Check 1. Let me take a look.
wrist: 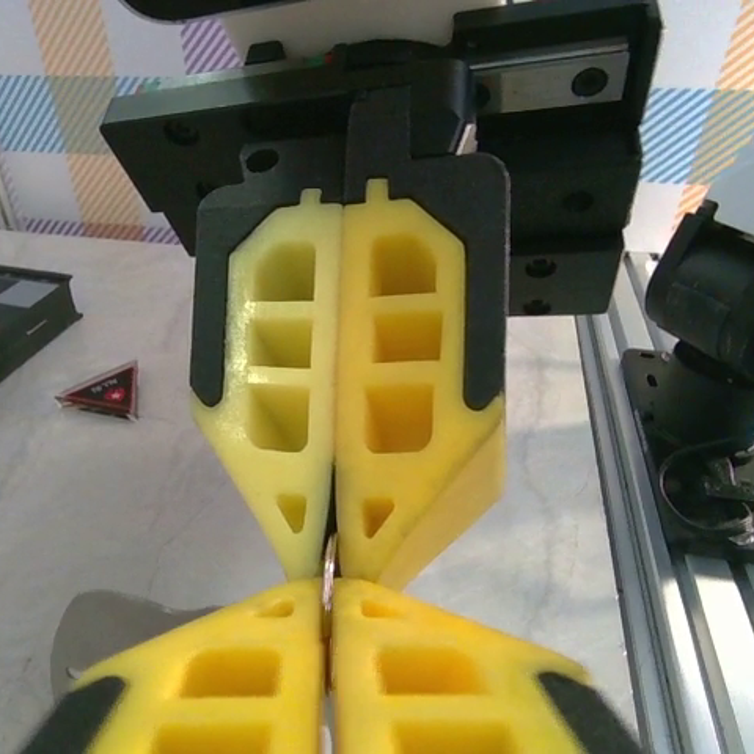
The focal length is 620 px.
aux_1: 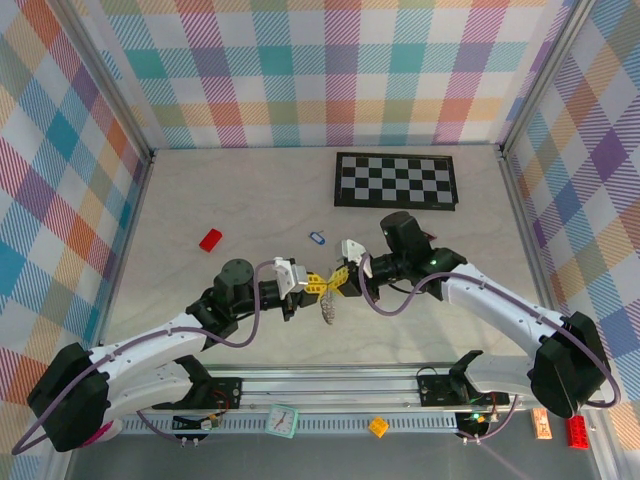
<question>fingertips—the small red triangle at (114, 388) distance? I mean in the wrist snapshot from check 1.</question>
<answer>The distance separating the small red triangle at (114, 388) from the fingertips is 40.2 cm.</answer>
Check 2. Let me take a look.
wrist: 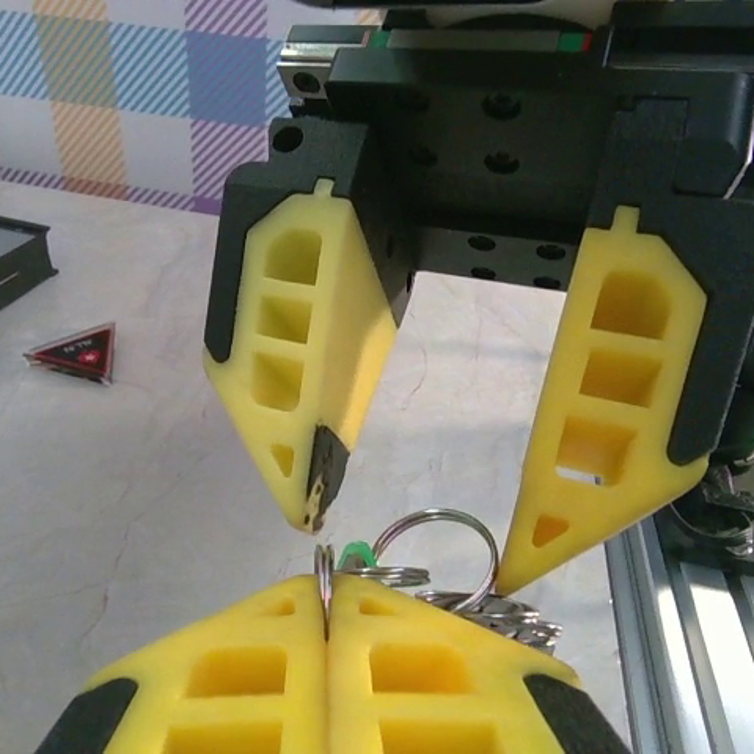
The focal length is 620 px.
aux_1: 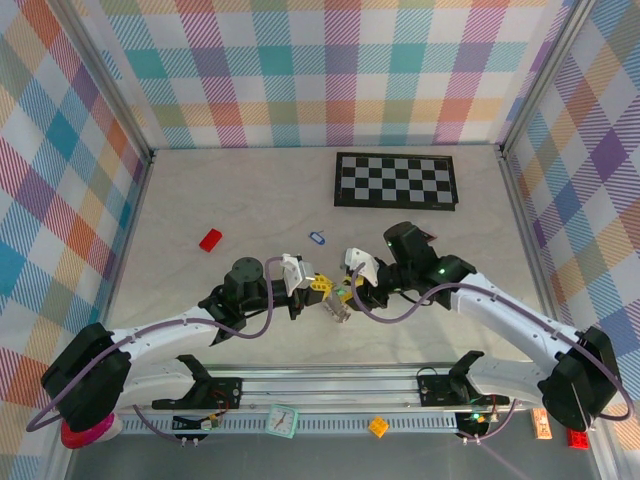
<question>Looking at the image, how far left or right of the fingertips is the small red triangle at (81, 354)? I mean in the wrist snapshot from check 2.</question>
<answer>Measured sideways from the fingers, the position of the small red triangle at (81, 354) is 16.7 cm left.</answer>
